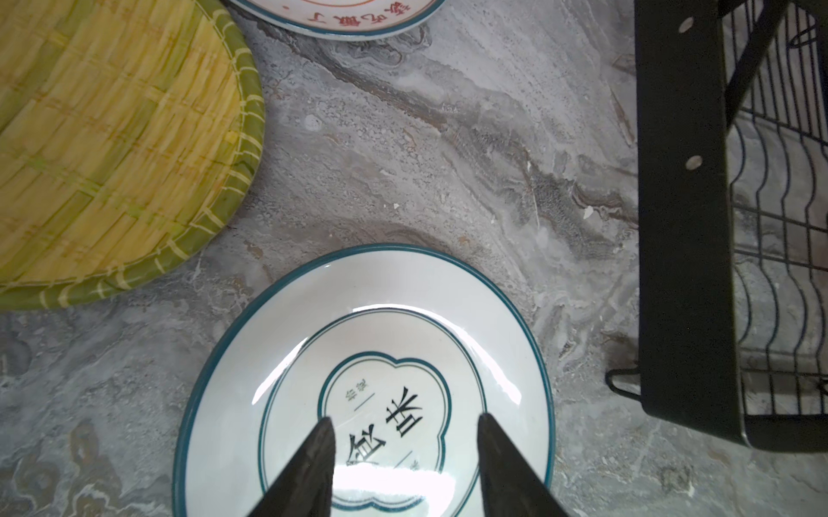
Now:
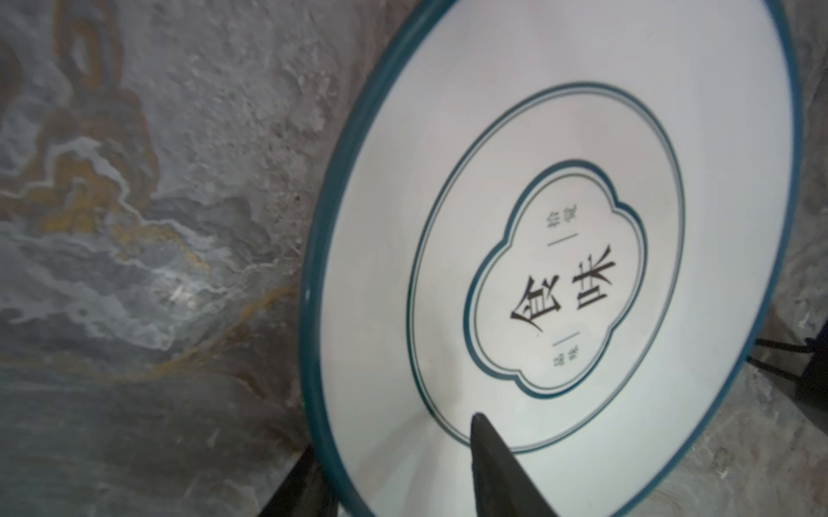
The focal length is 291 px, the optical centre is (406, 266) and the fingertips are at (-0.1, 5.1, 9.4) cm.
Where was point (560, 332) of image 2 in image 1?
[395, 457]
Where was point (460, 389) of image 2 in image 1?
out of view
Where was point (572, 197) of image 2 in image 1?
[358, 376]
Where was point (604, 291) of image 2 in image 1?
[418, 415]
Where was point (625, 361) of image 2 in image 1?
[470, 452]
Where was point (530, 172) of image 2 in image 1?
[321, 379]
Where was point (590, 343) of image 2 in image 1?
[427, 454]
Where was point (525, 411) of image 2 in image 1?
out of view
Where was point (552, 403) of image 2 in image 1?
[414, 510]
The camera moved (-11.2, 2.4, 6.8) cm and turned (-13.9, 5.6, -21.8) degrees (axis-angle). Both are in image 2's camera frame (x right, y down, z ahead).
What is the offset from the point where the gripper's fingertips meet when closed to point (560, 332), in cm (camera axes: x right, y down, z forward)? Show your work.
Same point in image 1: (395, 457)
Lens distortion: small
Corrected for the turn = (395, 457) rotated by (13.9, -5.6, 21.8) degrees = (318, 352)
Shift in x = 318 − 560 = -242 px
Pixels from centre = 318 − 406 = -88 px
Depth = (focal length × move right − pixels from centre × move ahead) ÷ shift = (291 × (-11.2) − (-88) × 6.8) ÷ (-242) = (-3259.2 − (-598.4)) ÷ (-242) = -2660.8 ÷ (-242) = 11.0 cm
Right of the camera ≈ 5.9 cm
Down from the camera ≈ 2.3 cm
From the fingertips = (right, down, depth) − fingertips = (5.9, 2.3, 11.0) − (-0.1, 5.1, 9.4) = (6.0, -2.8, 1.6) cm
If I closed now, would that point be between the fingertips? no
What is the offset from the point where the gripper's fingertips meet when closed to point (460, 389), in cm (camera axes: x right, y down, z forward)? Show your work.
Same point in image 1: out of view, so can't triangulate
Estimated depth ≈ 10.2 cm
Right of the camera ≈ 1.9 cm
Down from the camera ≈ 4.0 cm
From the fingertips = (right, down, depth) − fingertips = (1.9, 4.0, 10.2) − (-0.1, 5.1, 9.4) = (2.0, -1.1, 0.8) cm
If I closed now, would that point be between the fingertips? maybe
